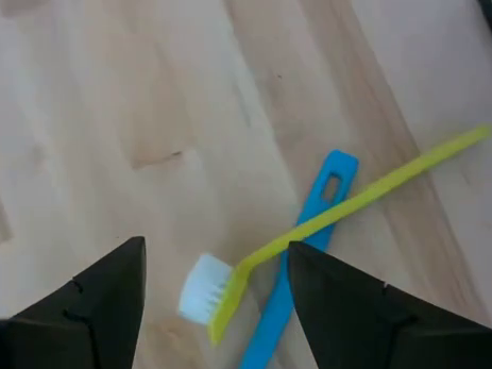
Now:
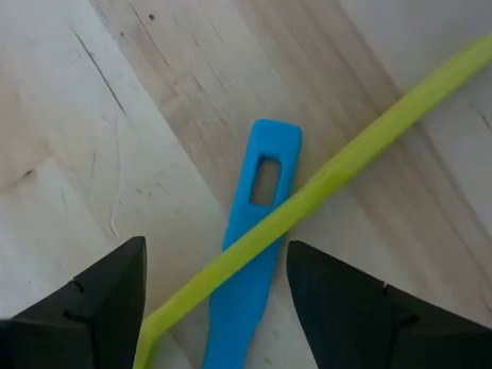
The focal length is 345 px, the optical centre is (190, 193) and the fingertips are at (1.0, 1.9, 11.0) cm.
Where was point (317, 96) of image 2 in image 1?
[368, 141]
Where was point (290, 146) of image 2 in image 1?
[349, 170]
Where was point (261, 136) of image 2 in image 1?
[333, 161]
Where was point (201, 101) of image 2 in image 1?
[299, 131]
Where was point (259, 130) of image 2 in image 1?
[333, 156]
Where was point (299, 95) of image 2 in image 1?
[357, 138]
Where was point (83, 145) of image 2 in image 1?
[218, 144]
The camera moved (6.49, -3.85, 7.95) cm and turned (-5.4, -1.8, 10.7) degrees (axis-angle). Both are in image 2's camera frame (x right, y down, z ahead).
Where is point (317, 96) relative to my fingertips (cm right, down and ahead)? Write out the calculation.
Match in image 1: (368, 141)
Lens distortion: small
With the camera's turn undone = (368, 141) rotated by (5.4, 1.8, -10.7) degrees = (370, 71)
Disparity in x = 370 - 317 = 53 px
Pixels from centre = 370 - 190 = 180 px
Depth = (focal length × move right - pixels from centre × move ahead) / disparity = (345 × 6.49 - 180 × 7.95) / 53 = (2239.05 - 1431) / 53 = 808.05 / 53 = 15.2 cm
Right of the camera = (x - centre x) × depth / focal length = (317 - 190) × 15.2 / 345 = 5.6 cm
Down from the camera = (y - centre y) × depth / focal length = (96 - 193) × 15.2 / 345 = -4.3 cm
Offset = (right, down, depth) - fingertips = (5.6, -4.3, 15.2) - (1.0, 1.9, 11.0) = (4.6, -6.2, 4.2) cm
Between the fingers? no
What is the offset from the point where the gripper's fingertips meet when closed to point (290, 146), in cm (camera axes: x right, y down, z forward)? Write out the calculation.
Match in image 1: (349, 170)
Lens distortion: small
With the camera's turn undone = (349, 170) rotated by (5.4, 1.8, -10.7) degrees = (354, 105)
Disparity in x = 354 - 290 = 64 px
Pixels from centre = 354 - 190 = 164 px
Depth = (focal length × move right - pixels from centre × move ahead) / disparity = (345 × 6.49 - 164 × 7.95) / 64 = (2239.05 - 1303.8) / 64 = 935.25 / 64 = 14.6 cm
Right of the camera = (x - centre x) × depth / focal length = (290 - 190) × 14.6 / 345 = 4.2 cm
Down from the camera = (y - centre y) × depth / focal length = (146 - 193) × 14.6 / 345 = -2.0 cm
Offset = (right, down, depth) - fingertips = (4.2, -2.0, 14.6) - (1.0, 1.9, 11.0) = (3.2, -3.9, 3.6) cm
Between the fingers? no
